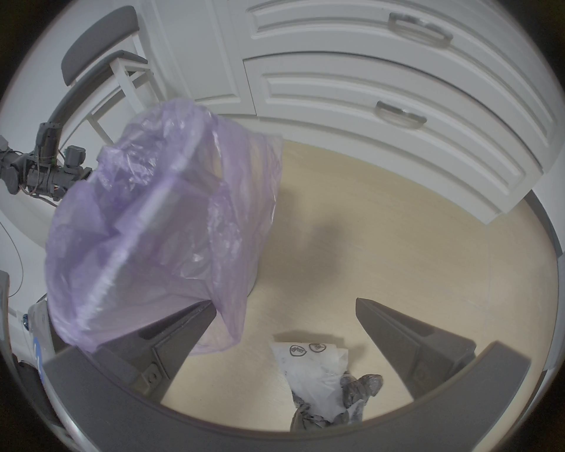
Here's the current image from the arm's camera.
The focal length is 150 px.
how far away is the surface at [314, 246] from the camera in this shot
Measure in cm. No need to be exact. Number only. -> 29
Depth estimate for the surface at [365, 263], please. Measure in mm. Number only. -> 256
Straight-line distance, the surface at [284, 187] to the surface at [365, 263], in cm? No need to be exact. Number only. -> 25
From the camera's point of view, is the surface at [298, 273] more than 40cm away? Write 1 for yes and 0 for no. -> 0
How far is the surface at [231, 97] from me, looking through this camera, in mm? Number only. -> 404
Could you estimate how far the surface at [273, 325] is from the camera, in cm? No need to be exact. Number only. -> 23
